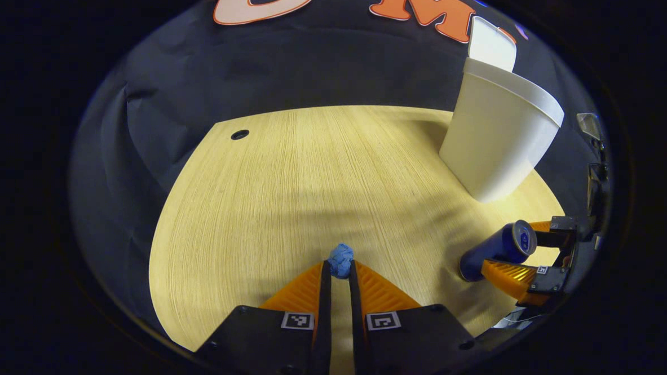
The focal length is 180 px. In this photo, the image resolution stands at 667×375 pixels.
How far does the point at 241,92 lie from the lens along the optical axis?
0.372 m

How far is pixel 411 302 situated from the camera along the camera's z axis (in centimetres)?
6.4

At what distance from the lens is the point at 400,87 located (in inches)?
17.88

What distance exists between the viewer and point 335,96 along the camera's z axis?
44.5cm

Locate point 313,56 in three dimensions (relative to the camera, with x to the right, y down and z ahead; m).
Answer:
(-0.054, -0.371, 0.338)

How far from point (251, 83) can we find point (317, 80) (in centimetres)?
17.5

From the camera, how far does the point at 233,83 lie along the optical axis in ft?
1.120

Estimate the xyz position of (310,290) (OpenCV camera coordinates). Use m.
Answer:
(-0.012, 0.061, 0.080)

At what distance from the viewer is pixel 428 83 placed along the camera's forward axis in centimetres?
44.3

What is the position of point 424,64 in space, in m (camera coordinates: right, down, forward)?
(0.281, -0.438, 0.385)

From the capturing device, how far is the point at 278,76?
0.367 meters

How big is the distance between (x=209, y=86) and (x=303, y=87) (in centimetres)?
26.4

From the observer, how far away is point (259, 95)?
397mm

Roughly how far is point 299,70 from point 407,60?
0.319 meters

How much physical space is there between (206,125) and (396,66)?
588 mm

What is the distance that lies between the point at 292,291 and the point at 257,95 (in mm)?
501

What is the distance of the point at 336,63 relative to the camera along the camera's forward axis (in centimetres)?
36.6

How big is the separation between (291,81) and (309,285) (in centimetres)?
49.0
